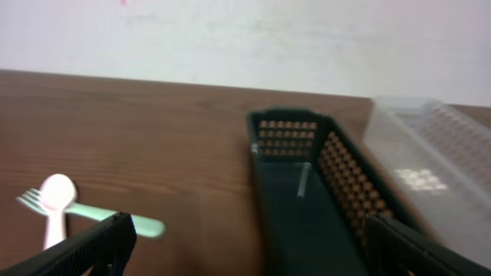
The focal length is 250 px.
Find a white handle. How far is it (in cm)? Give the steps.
Location: (55, 234)
Opposite edges: (46, 230), (65, 232)
Size in the image = sqrt((65 - 46)^2 + (232 - 230)^2) = 19 px
True size: about 2.0 cm
Distance from the camera = focal length * true size / size in the image = 250 * 2.0 / 19 = 26.3 cm
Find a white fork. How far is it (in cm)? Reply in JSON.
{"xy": [149, 226], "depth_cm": 26.9}
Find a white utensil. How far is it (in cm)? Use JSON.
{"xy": [58, 192], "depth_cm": 28.6}
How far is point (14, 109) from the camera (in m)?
0.436
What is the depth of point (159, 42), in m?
0.539
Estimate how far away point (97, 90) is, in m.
0.526
